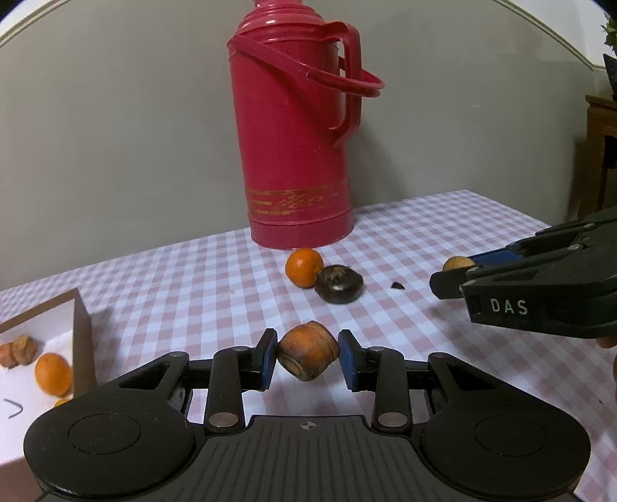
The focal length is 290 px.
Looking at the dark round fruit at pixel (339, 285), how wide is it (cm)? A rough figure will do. 4 centimeters.
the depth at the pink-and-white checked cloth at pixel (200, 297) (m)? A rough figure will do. 0.30 meters.
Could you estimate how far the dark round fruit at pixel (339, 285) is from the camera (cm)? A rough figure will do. 25 centimeters.
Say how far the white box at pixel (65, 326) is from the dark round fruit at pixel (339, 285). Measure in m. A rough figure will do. 0.31 meters.
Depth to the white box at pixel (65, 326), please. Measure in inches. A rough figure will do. 9 inches.
